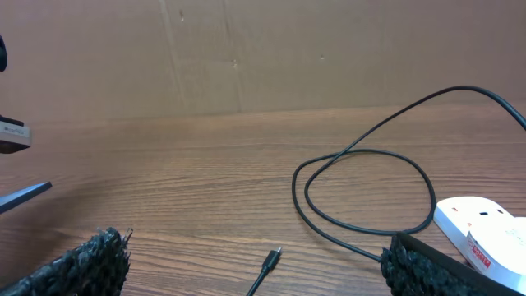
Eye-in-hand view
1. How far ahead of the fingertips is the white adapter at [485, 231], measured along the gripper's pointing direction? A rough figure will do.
118 mm.
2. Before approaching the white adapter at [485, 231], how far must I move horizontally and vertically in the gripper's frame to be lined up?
Right 206 mm, down 100 mm.
